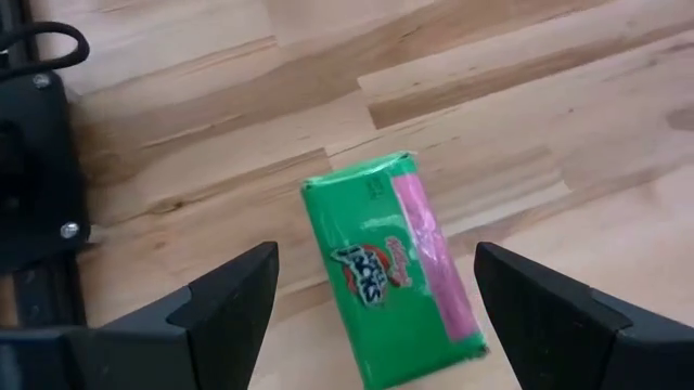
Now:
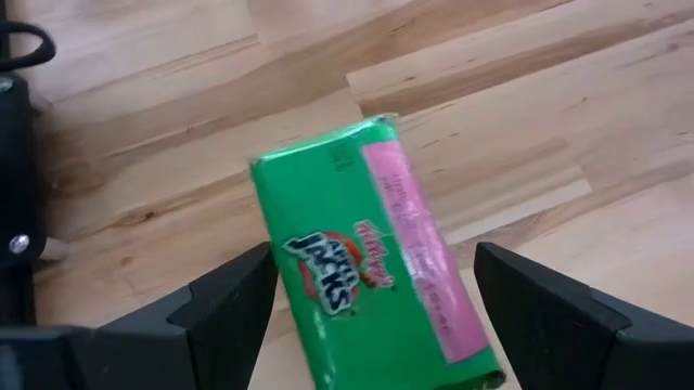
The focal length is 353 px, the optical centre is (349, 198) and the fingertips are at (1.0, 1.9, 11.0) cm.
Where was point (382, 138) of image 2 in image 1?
[405, 171]
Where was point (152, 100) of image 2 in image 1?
[176, 96]
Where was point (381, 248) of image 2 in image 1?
[404, 257]
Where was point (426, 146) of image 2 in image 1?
[430, 147]
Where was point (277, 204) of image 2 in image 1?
[325, 222]
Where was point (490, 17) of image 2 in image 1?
[491, 27]
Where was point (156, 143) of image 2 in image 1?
[182, 138]
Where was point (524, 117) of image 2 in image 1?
[516, 124]
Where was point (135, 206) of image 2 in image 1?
[165, 196]
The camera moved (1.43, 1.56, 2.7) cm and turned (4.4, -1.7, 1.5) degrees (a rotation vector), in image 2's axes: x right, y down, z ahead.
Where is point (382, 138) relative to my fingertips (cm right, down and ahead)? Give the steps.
In image 1: (405, 171)
Lens distortion: small
Corrected for the turn = (405, 171) rotated by (-4.4, 1.7, -1.5) degrees = (415, 196)
Disparity in y = 196 - 138 = 58 px
Pixels from centre = 196 - 198 = -2 px
Depth = (focal length × move down - pixels from centre × move ahead) / disparity = (353 × 1.56 - (-2) × 2.7) / 58 = (550.68 - (-5.4)) / 58 = 556.08 / 58 = 9.6 cm
Right of the camera = (x - centre x) × depth / focal length = (382 - 349) × 9.6 / 353 = 0.9 cm
Down from the camera = (y - centre y) × depth / focal length = (138 - 198) × 9.6 / 353 = -1.6 cm
Offset = (right, down, depth) - fingertips = (0.9, -1.6, 9.6) - (1.0, 1.9, 11.0) = (-0.1, -3.5, -1.4) cm
If I closed now, would that point be between the fingertips? no
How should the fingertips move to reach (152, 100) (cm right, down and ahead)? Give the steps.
In image 1: (176, 96)
Lens distortion: small
Corrected for the turn = (176, 96) rotated by (-4.4, 1.7, -1.5) degrees = (190, 130)
Disparity in x = 190 - 152 = 38 px
Pixels from centre = 190 - 349 = -159 px
Depth = (focal length × move right - pixels from centre × move ahead) / disparity = (353 × 1.43 - (-159) × 2.7) / 38 = (504.79 - (-429.3)) / 38 = 934.09 / 38 = 24.6 cm
Right of the camera ≈ -13.9 cm
Down from the camera ≈ -6.9 cm
Offset = (right, down, depth) - fingertips = (-13.9, -6.9, 24.6) - (1.0, 1.9, 11.0) = (-14.9, -8.8, 13.6) cm
If I closed now, would that point be between the fingertips? no
